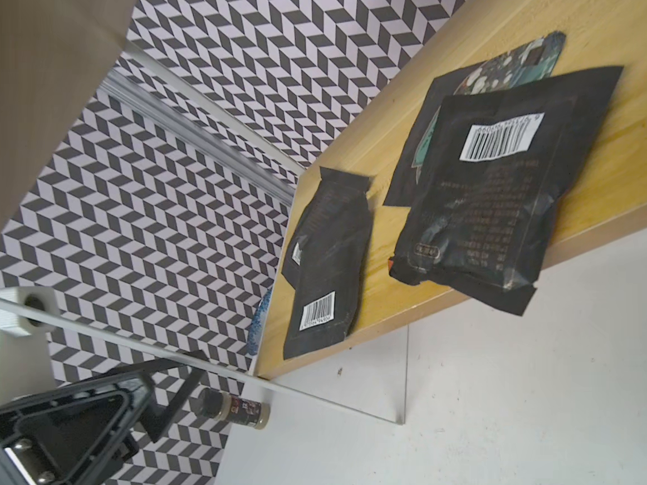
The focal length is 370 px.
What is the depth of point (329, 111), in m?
0.644
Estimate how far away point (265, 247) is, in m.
0.826
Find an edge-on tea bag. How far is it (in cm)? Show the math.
Pixel: (511, 140)
Opposite edges: (456, 289), (534, 81)
Apparent size = √((534 − 456)² + (289 − 81)²) = 222 px
Real size ≈ 8.4 cm
Depth = focal length × real size ÷ apparent size = 370 × 8.4 ÷ 222 = 14.0 cm
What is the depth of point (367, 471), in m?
0.375
